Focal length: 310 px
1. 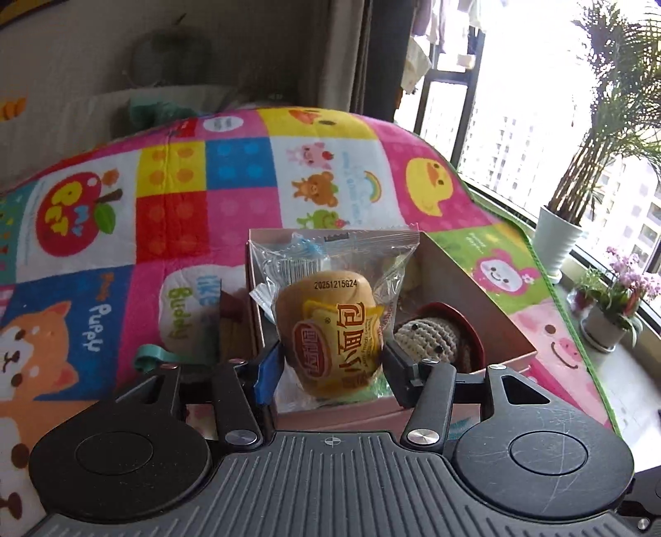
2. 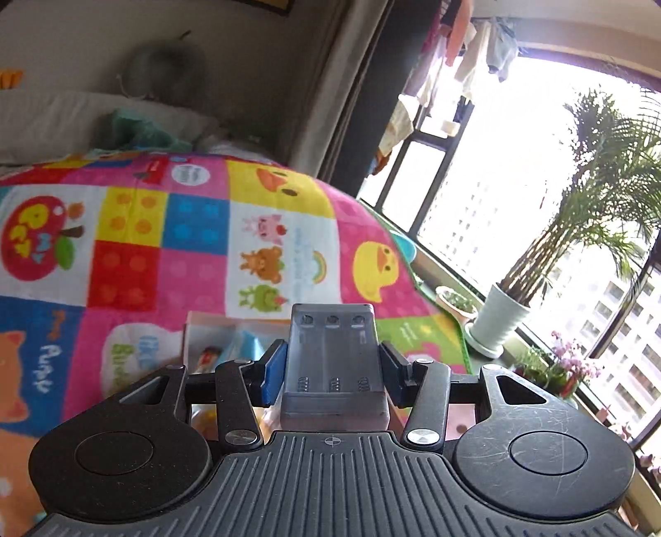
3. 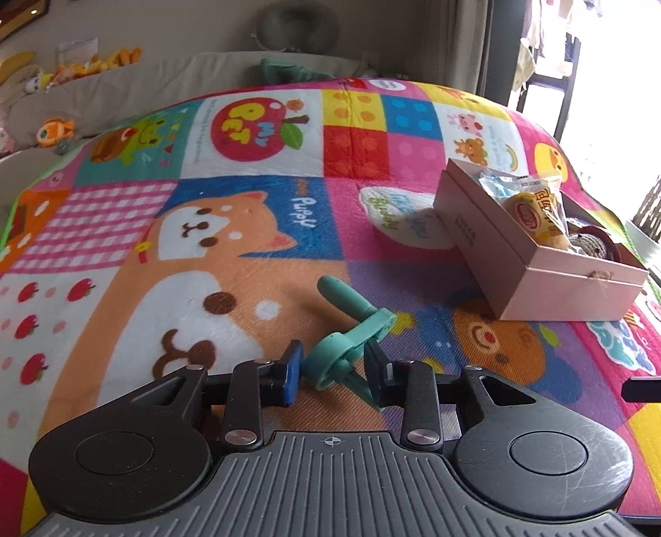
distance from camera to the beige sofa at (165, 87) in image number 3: 87 centimetres
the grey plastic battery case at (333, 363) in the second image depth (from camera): 13 centimetres
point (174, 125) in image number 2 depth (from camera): 83 centimetres
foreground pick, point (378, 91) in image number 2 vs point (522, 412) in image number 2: Point (522, 412) in image number 2
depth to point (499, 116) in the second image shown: 204 centimetres
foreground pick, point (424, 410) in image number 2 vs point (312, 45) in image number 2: Point (424, 410) in image number 2
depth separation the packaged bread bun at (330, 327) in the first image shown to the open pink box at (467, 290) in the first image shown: 15 centimetres
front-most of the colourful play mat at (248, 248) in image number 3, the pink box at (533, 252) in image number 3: The pink box
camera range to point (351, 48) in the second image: 70 centimetres
